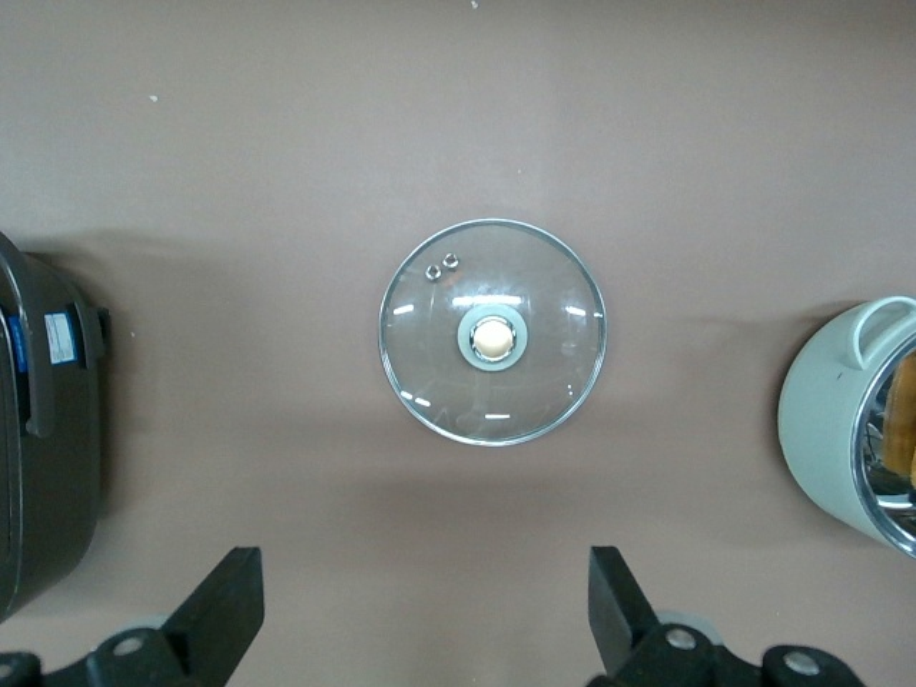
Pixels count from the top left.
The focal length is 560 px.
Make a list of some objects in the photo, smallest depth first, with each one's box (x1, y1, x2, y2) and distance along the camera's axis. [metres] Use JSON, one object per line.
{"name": "black plastic bin", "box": [0, 233, 106, 621], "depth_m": 0.486}
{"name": "light green pot", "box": [779, 296, 916, 557], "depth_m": 0.505}
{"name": "glass pot lid", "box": [379, 219, 607, 447], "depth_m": 0.575}

